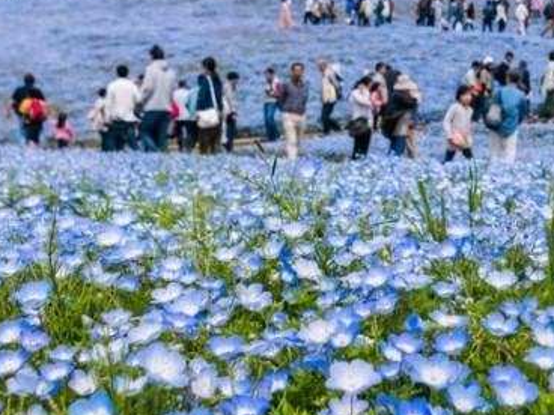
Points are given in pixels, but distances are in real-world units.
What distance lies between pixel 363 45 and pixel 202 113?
17.9 m

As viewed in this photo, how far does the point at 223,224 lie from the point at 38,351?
115cm

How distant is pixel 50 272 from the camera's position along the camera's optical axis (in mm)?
2384

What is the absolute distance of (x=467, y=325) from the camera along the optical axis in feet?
6.78

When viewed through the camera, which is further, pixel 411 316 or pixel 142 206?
pixel 142 206

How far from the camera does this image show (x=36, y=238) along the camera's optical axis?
9.89 ft

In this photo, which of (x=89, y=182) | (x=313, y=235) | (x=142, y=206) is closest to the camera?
(x=313, y=235)

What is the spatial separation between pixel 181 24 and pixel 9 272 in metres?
38.8

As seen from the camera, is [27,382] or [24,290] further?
[24,290]

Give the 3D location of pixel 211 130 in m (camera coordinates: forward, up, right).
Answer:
(14.56, 1.38, -1.14)

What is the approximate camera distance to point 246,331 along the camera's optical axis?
2.19 m

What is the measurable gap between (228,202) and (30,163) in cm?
557

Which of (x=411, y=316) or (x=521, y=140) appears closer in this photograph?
(x=411, y=316)

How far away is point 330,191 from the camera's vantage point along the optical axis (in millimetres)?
4322

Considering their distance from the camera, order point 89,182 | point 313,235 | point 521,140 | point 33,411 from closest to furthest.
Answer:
point 33,411, point 313,235, point 89,182, point 521,140

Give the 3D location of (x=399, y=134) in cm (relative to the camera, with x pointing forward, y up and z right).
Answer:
(1198, 111, 186)

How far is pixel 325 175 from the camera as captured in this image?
5627 millimetres

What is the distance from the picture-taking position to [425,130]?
22.0 meters

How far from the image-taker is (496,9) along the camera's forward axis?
36778 millimetres

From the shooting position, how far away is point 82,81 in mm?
29558

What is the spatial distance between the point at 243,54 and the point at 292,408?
3037 centimetres

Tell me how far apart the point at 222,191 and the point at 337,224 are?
1.91 metres

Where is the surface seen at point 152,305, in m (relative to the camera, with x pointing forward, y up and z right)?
(2.41, -0.29, -0.36)
